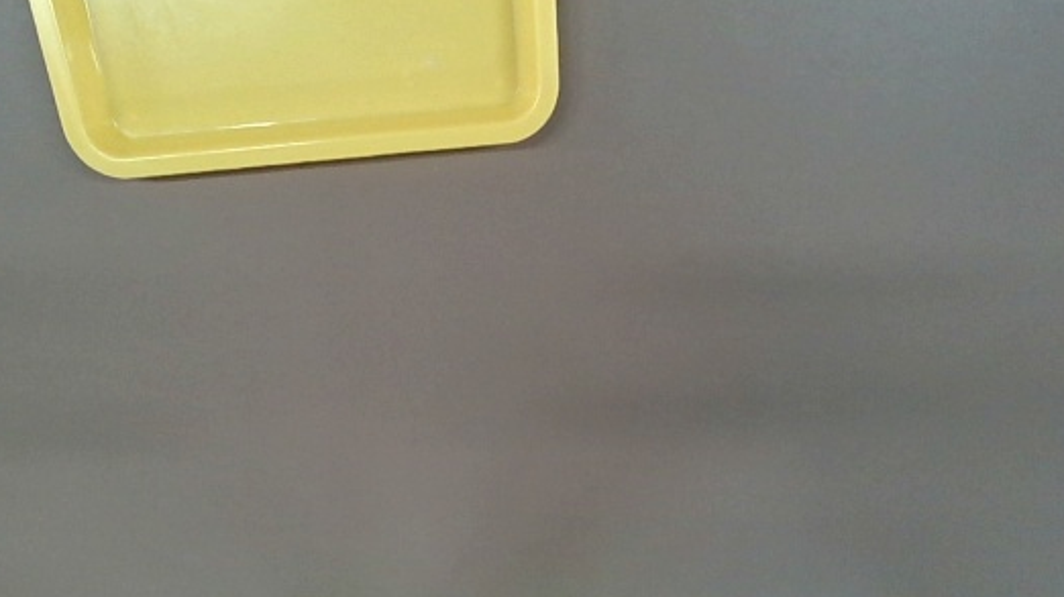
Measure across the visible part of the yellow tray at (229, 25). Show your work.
Physical size ≈ 33.5 cm
Opposite edges: (37, 29), (555, 29)
Apparent size = 555 − 37 = 518 px
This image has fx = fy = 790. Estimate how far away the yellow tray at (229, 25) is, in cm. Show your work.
Distance = focal length × physical size ÷ apparent size = 790 × 33.5 ÷ 518 = 51.1 cm
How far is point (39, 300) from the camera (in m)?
0.60
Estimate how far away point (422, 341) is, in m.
0.61
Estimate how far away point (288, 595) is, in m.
0.70
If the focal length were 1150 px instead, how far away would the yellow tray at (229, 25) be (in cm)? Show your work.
Distance = focal length × physical size ÷ apparent size = 1150 × 33.5 ÷ 518 = 74.4 cm
